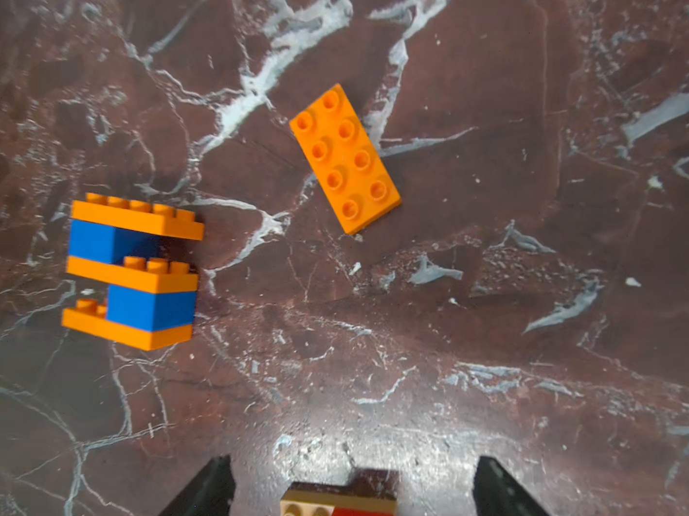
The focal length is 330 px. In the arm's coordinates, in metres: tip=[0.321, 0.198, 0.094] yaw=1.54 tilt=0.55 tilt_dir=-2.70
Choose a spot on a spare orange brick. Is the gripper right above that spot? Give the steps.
Spare orange brick: at (345, 158)
Going straight down, the gripper lands at: (392, 392)
Gap right in the picture ≈ -0.021 m
Gap up in the picture ≈ 0.112 m
Picture right, in the arm's axes = (cos(yaw), sin(yaw)) = (cos(1.54), sin(1.54)) = (0.031, 1.000)
Picture up, in the arm's axes = (-sin(yaw), cos(yaw)) = (-1.000, 0.031)
Move = gap right × picture right + gap up × picture up = -0.021 × (0.031, 1.000) + 0.112 × (-1.000, 0.031) = (-0.113, -0.018) m
New position = tip + move = (0.321, 0.198) + (-0.113, -0.018) = (0.208, 0.180) m
Length of the move = √((-0.113)² + (-0.018)²) = 0.114 m
Lined up (within 0.02 m)? 0.114 ≥ 0.02, so no
